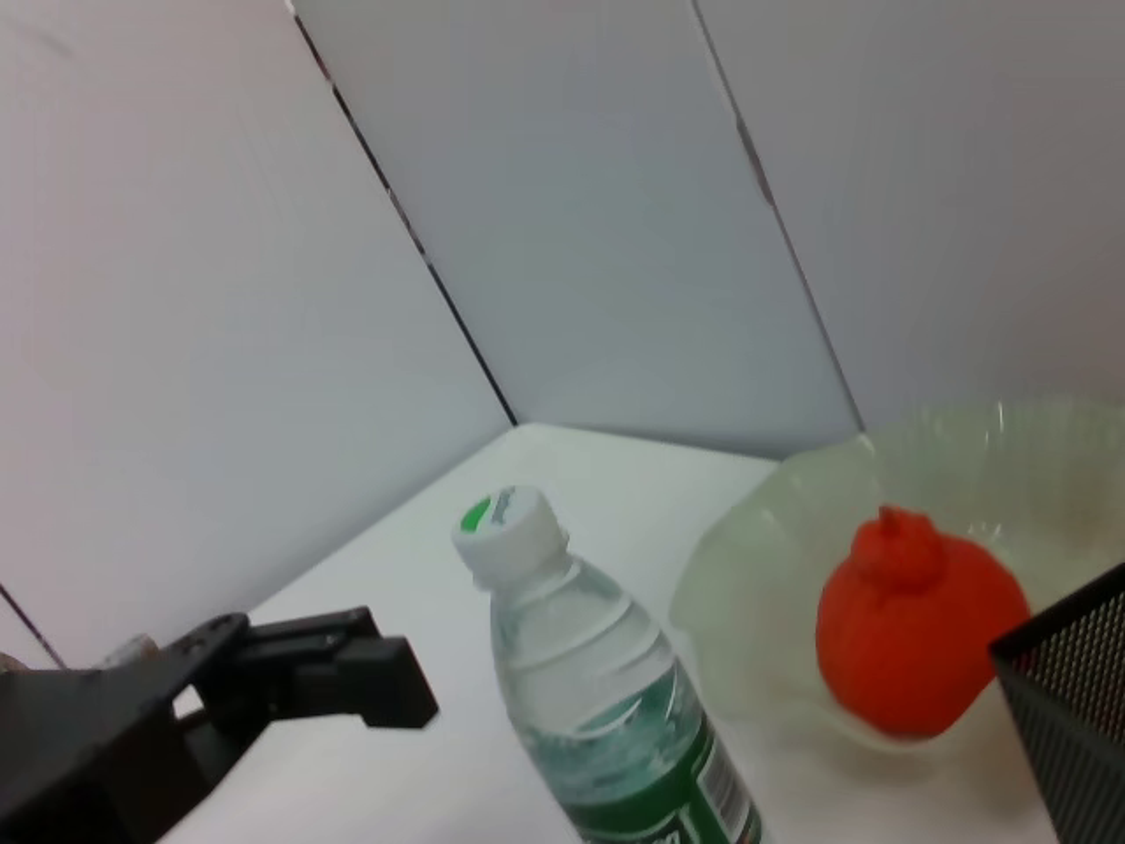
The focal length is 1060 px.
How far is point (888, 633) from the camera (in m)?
0.401
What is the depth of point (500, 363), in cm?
91.8
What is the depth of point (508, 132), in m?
0.703
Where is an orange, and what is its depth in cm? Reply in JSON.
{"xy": [916, 614], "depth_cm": 39.9}
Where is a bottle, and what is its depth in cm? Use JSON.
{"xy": [596, 697], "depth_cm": 33.3}
